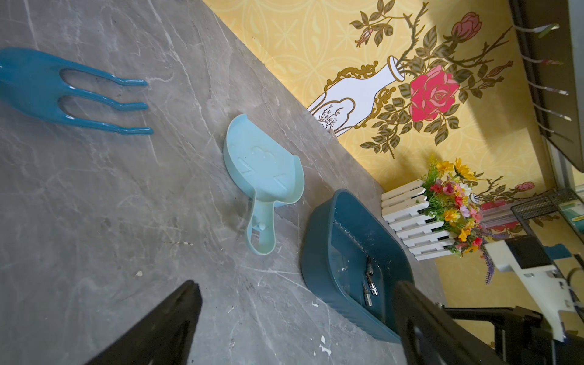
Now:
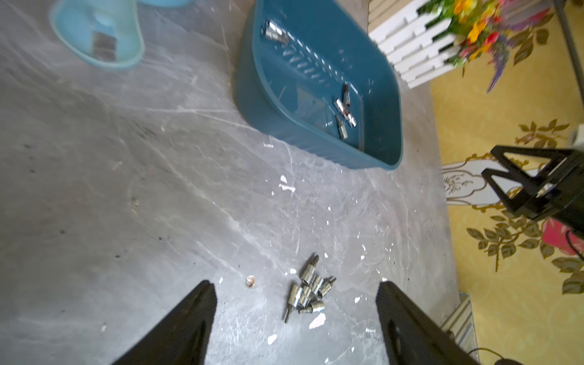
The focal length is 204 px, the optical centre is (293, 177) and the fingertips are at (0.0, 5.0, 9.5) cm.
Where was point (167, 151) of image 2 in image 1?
[257, 302]
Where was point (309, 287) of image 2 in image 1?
out of view
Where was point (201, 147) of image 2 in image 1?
[275, 301]
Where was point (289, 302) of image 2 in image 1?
out of view
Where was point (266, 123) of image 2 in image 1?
[321, 290]
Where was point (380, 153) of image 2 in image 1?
[399, 329]
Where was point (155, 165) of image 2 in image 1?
[249, 313]
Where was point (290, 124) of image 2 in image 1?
[339, 294]
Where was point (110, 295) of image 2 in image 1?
out of view
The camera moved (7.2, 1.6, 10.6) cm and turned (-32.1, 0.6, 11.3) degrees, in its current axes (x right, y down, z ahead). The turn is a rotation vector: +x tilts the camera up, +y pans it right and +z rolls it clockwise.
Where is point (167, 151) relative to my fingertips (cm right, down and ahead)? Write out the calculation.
Match in image 1: (257, 302)
Lens distortion: small
With the camera's turn undone = (257, 302) rotated by (32.1, -0.6, -11.3) degrees = (271, 179)
Parallax in x = 271 - 167 = 104 px
Pixels from centre = 271 - 293 = -22 px
Depth = (focal length × move right - pixels from centre × move ahead) / parallax = (204 × 7.2 - (-22) × 10.6) / 104 = (1468.8 - (-233.2)) / 104 = 1702 / 104 = 16.4 cm
Right of the camera ≈ -10.2 cm
Down from the camera ≈ -1.9 cm
From the fingertips = (right, down, depth) - fingertips = (-10.2, -1.9, 16.4) - (0.0, 5.0, 9.5) = (-10.2, -6.9, 6.9) cm
Between the fingers? no
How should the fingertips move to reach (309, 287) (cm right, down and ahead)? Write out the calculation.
Match in image 1: out of view, so can't triangulate
Depth by eye ≈ 22.9 cm
Right of the camera ≈ 1.8 cm
Down from the camera ≈ 11.6 cm
From the fingertips = (right, down, depth) - fingertips = (1.8, 11.6, 22.9) - (0.0, 5.0, 9.5) = (1.8, 6.6, 13.4) cm
Between the fingers? no
